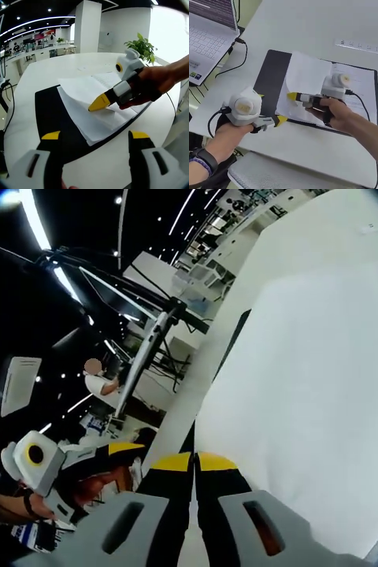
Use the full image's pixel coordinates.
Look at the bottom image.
Prompt: The page seen at (x=310, y=394) to the spot at pixel (x=124, y=446), how far?
Response: 8 in.

Prompt: The spot at pixel (x=196, y=391) to the spot at pixel (x=260, y=449), how far?
Response: 8 in.

Prompt: The spot at pixel (x=211, y=293) to the spot at pixel (x=220, y=260), how far?
Response: 37 in.

Prompt: The spot at pixel (x=255, y=382) to the spot at pixel (x=184, y=241), how far?
Response: 222 in.

Prompt: From where the camera sits, does the spot at pixel (x=124, y=446) lie nearer than the page seen at (x=310, y=394)? (Y/N)
Response: N.

Prompt: I'd like the distance from the camera to the spot at pixel (x=196, y=391).
Response: 13 in.

Prompt: depth from camera for the spot at pixel (x=220, y=260)
Response: 84 in.

Prompt: So is the spot at pixel (x=260, y=449) further from the camera than 7 in, would you say? (Y/N)
Response: N.

